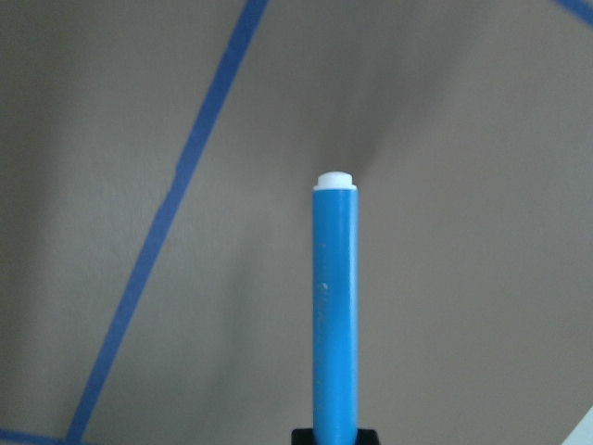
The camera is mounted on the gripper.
Which one is deeper in the image, pixel <239, 352> or pixel <191, 137>?
pixel <239, 352>

Which one is deeper in the image, pixel <7, 196> or pixel <85, 329>?
pixel <85, 329>

Pixel <529, 117> — depth (centimetres)? No need to be exact. Digits only.
26

From the camera, how far is pixel <206, 168> (centimetres)? No need to be exact. Digits only.
24

Can you tell how far pixel <523, 37> is from the camera (centimetres)? No need to be exact. Digits only.
24

